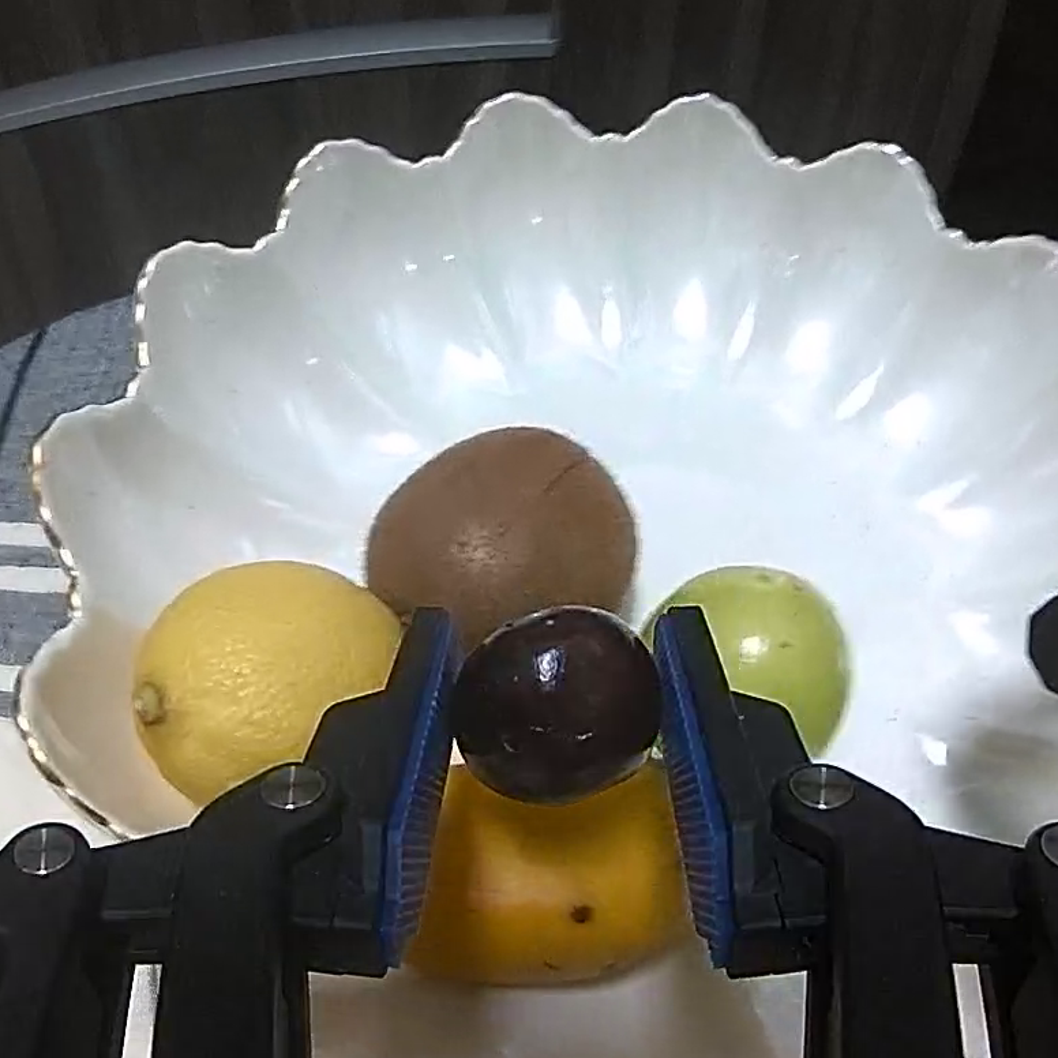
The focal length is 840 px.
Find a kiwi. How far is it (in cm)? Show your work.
Location: (505, 535)
Opposite edges: (365, 567), (627, 504)
Size in pixels = √((627 − 365)² + (567 − 504)²) = 269 px
Actual size ≈ 5.9 cm
Depth = focal length × actual size ÷ size in pixels = 840 × 5.9 ÷ 269 = 18.4 cm
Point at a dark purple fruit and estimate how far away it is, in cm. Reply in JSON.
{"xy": [556, 704], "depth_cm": 10.3}
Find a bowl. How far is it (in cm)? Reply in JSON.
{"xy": [701, 254], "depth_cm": 26.8}
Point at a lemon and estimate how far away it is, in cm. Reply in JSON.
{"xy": [258, 671], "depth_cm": 13.0}
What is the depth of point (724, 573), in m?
0.172
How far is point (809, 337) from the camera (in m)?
0.263
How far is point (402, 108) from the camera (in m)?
0.645
